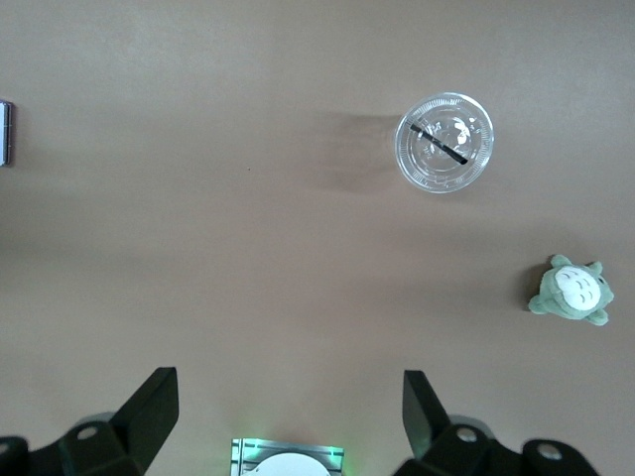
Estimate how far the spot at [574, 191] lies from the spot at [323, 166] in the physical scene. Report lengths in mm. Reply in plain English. The spot at [323, 166] and the spot at [574, 191] are 355 mm apart.
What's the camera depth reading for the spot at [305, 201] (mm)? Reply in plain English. Looking through the camera, the spot at [305, 201] is about 539 mm away.
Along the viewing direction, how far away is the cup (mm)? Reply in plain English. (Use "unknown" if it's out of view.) Seen from the camera, the cup lies at a depth of 384 mm.
